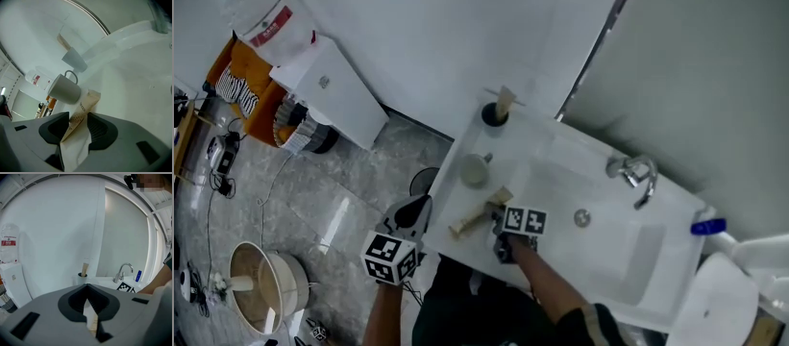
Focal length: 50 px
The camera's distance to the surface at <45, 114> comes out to 95.9 inches.
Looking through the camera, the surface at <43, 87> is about 30.5 inches away.
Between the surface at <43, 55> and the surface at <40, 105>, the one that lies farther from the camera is the surface at <40, 105>.
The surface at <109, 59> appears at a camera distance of 7.0 inches.
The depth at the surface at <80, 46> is 9.9 inches.
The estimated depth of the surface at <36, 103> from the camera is 94.9 inches.
